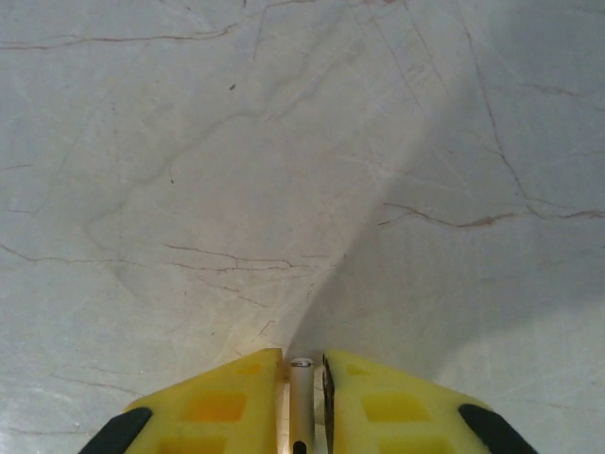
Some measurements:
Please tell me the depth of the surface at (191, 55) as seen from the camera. 3.3 inches
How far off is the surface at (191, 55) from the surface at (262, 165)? 1.2 inches
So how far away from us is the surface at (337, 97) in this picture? 3.3 inches
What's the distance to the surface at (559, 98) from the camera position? 3.2 inches
